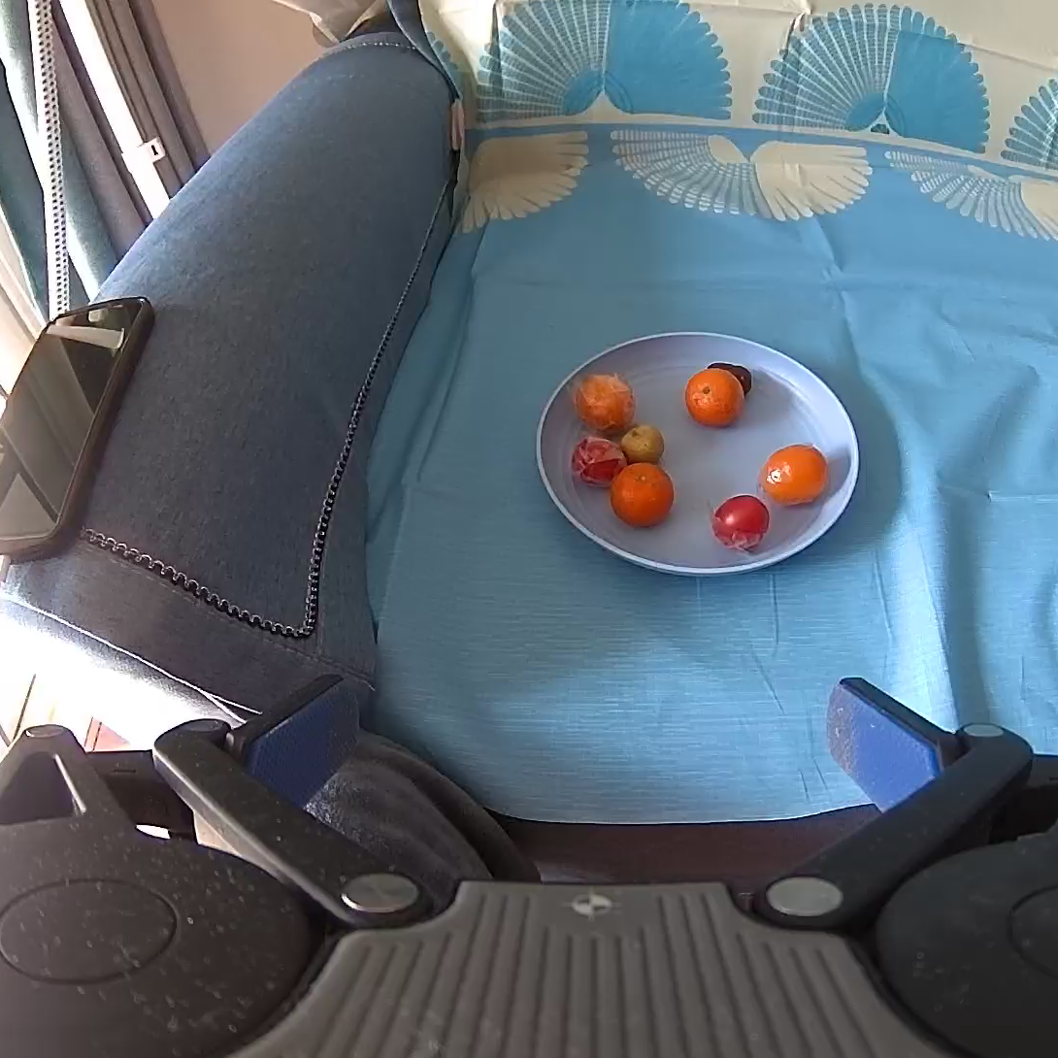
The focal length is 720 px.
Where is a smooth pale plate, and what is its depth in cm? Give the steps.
Location: (712, 467)
Edges: (538, 454), (857, 454)
Apparent size = 857 - 538 = 319 px
Real size: about 19.8 cm
Depth = focal length * real size / apparent size = 720 * 19.8 / 319 = 44.7 cm
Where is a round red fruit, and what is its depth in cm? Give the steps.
Location: (740, 523)
Edges: (721, 542), (762, 501)
Apparent size = sqrt((762 - 721)^2 + (542 - 501)^2) = 58 px
Real size: about 3.3 cm
Depth = focal length * real size / apparent size = 720 * 3.3 / 58 = 41.0 cm
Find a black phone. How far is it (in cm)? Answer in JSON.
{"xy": [33, 479], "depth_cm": 25.8}
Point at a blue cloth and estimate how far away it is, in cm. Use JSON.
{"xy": [1019, 554], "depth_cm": 39.6}
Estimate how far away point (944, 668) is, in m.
0.345
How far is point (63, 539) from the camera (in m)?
0.248
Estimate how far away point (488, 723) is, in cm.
36.1
